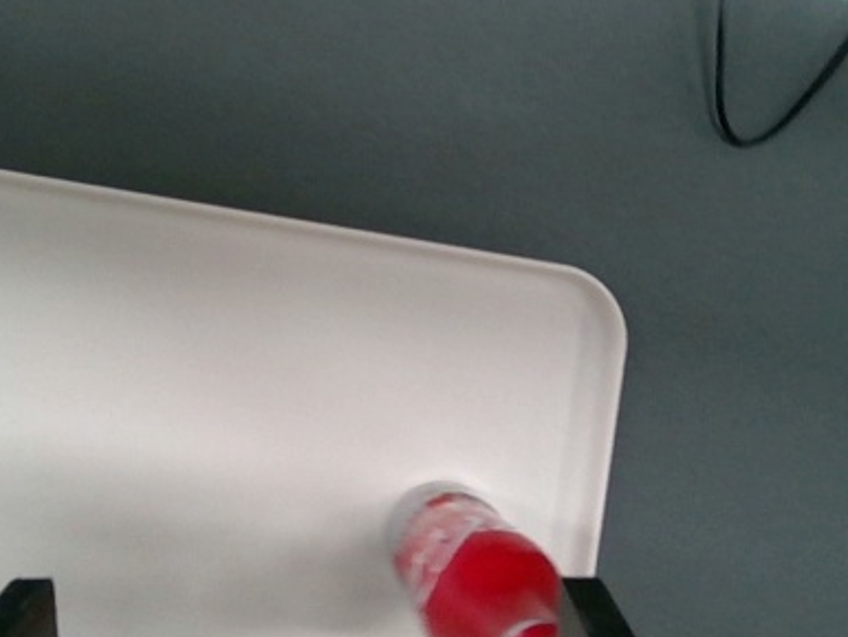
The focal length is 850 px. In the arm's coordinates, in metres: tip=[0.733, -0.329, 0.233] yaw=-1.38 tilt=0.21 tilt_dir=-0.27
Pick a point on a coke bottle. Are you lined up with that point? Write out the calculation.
Coke bottle: pixel (470, 591)
Going straight down, the gripper lands at: (285, 449)
Offset right in the image: about 0.057 m
Offset up in the image: about -0.032 m
Image right, in the arm's axes = (cos(yaw), sin(yaw)) = (cos(-1.38), sin(-1.38)) = (0.190, -0.982)
Image up, in the arm's axes = (-sin(yaw), cos(yaw)) = (0.982, 0.190)
Move = offset right * image right + offset up * image up = 0.057 * (0.190, -0.982) + (-0.032) * (0.982, 0.190) = (-0.021, -0.062) m
New position = tip + move = (0.733, -0.329) + (-0.021, -0.062) = (0.712, -0.391) m
Length of the move = sqrt((-0.021)^2 + (-0.062)^2) = 0.065 m
Lined up (within 0.02 m)? 0.065 >= 0.02, so no
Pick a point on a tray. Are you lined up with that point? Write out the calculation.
Tray: pixel (80, 430)
Going straight down, the gripper lands at: (285, 449)
Offset right in the image: about -0.092 m
Offset up in the image: about 0.011 m
Image right, in the arm's axes = (cos(yaw), sin(yaw)) = (cos(-1.38), sin(-1.38)) = (0.190, -0.982)
Image up, in the arm's axes = (-sin(yaw), cos(yaw)) = (0.982, 0.190)
Move = offset right * image right + offset up * image up = -0.092 * (0.190, -0.982) + 0.011 * (0.982, 0.190) = (-0.007, 0.092) m
New position = tip + move = (0.733, -0.329) + (-0.007, 0.092) = (0.726, -0.237) m
Length of the move = sqrt((-0.007)^2 + 0.092^2) = 0.092 m
Lined up (within 0.02 m)? 0.092 >= 0.02, so no
